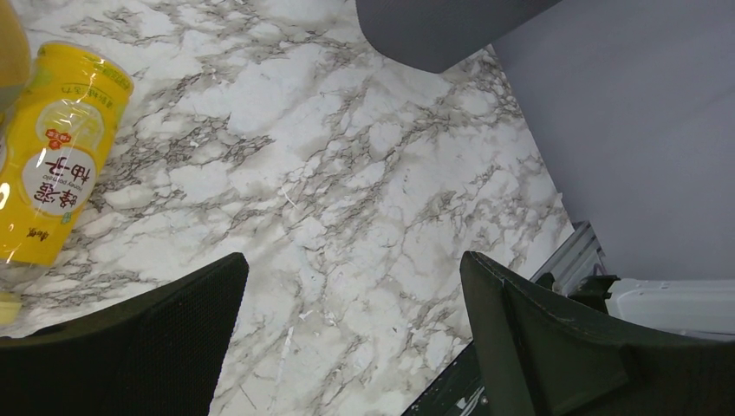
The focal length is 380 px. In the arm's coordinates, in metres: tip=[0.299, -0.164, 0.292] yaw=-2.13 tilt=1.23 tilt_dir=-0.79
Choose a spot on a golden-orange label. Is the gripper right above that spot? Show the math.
Golden-orange label: pixel (57, 133)
Where the gripper would land: (207, 298)
Error right in the image ≈ -0.134 m
Error up in the image ≈ 0.113 m
Image right, in the arm's axes = (cos(yaw), sin(yaw)) = (cos(-2.13), sin(-2.13)) = (-0.531, -0.848)
Image up, in the arm's axes = (-sin(yaw), cos(yaw)) = (0.848, -0.531)
Move = error right * image right + error up * image up = -0.134 * (-0.531, -0.848) + 0.113 * (0.848, -0.531) = (0.167, 0.054) m
New position = tip + move = (0.299, -0.164) + (0.167, 0.054) = (0.466, -0.110) m
Length of the move = sqrt(0.167^2 + 0.054^2) = 0.176 m
Lined up (within 0.02 m)? 0.176 >= 0.02, so no
